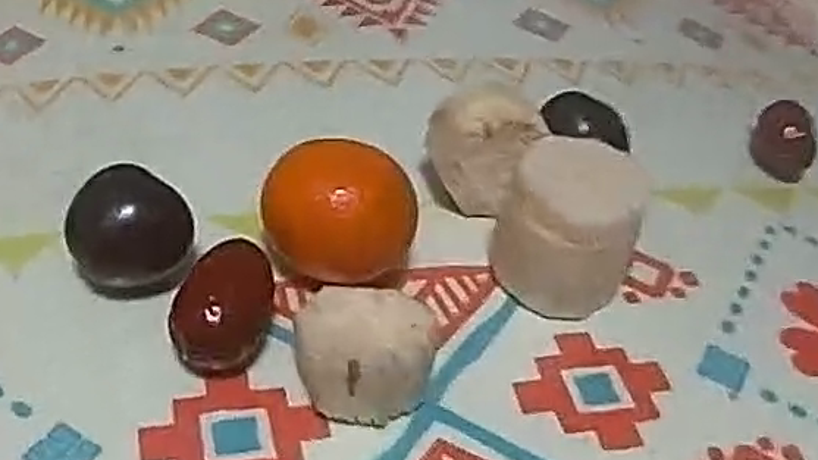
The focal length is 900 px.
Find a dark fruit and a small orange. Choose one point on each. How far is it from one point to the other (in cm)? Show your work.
Dark fruit: at (125, 221), depth ≈ 18.6 cm
Small orange: at (337, 202), depth ≈ 18.9 cm
Offset in the image plane ≈ 4.5 cm
Depth offset = 18.9 − 18.6 = 0.3 cm
Straight-line distance = √(offset in the image plane² + depth offset²) = √(4.5² + 0.3²) = 4.5 cm
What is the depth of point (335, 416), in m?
0.183
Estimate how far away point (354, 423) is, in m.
0.183
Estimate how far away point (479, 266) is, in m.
0.220
